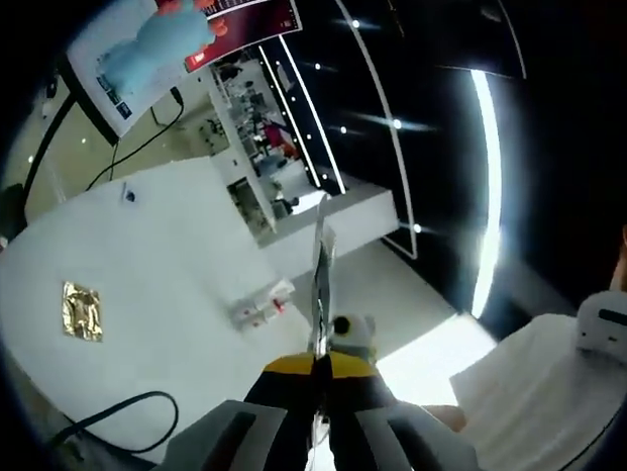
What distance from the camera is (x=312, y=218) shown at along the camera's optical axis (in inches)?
121.29

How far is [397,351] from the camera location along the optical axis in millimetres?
2295

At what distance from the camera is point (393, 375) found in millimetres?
2050

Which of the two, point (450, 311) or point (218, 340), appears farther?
point (450, 311)

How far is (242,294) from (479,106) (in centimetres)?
241.4

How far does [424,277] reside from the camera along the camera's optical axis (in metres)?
3.08

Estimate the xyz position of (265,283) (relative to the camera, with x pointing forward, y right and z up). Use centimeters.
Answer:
(99.7, -23.6, -22.9)

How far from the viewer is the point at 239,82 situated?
4.10 meters

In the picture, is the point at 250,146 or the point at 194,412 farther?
the point at 250,146

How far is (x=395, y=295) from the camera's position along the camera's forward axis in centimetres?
301.2

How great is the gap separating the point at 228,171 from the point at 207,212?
1736 millimetres

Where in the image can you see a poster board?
(255, 25)

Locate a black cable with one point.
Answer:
[100,414]

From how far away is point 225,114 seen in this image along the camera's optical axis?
2496mm

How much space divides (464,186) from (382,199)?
1.27 metres

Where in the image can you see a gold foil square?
(82, 310)

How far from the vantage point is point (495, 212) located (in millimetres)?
1304

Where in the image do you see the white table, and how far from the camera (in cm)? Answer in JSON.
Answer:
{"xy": [162, 255], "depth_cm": 34.3}

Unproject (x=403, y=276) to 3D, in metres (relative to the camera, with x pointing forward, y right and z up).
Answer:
(3.252, 1.476, -0.655)

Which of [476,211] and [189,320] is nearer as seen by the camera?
[189,320]

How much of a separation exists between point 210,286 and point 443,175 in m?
2.68
